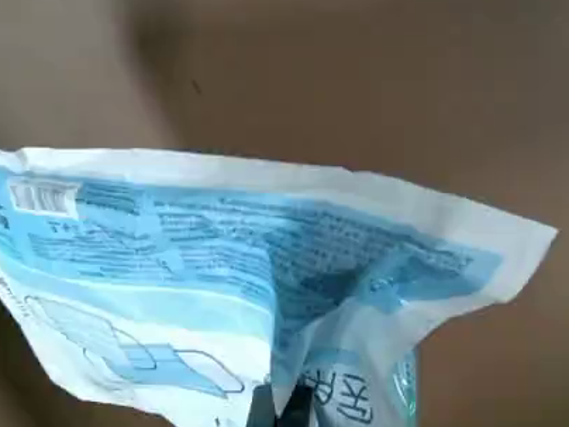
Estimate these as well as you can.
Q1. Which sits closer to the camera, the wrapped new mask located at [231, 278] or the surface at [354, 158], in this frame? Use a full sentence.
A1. Measured from the camera, the closer of the wrapped new mask located at [231, 278] and the surface at [354, 158] is the wrapped new mask located at [231, 278].

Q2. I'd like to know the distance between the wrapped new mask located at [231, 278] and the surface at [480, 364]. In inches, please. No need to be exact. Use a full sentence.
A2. Measured in 3D, the distance from the wrapped new mask located at [231, 278] to the surface at [480, 364] is 14 in.

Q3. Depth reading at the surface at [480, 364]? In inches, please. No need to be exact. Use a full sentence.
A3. In this image, the depth of the surface at [480, 364] is roughly 17 in.

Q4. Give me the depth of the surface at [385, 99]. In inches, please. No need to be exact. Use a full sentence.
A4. The distance from the camera to the surface at [385, 99] is 11 in.

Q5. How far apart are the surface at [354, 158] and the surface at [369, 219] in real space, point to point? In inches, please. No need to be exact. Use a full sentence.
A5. Taking depth into account, the surface at [354, 158] and the surface at [369, 219] are 7 in apart.

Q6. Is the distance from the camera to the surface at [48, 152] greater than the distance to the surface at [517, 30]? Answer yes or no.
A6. No.

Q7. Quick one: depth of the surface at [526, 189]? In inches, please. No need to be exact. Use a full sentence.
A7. The depth of the surface at [526, 189] is 12 in.

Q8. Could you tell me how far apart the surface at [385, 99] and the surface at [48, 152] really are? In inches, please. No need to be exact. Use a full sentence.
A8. The actual distance between the surface at [385, 99] and the surface at [48, 152] is close to 7 in.

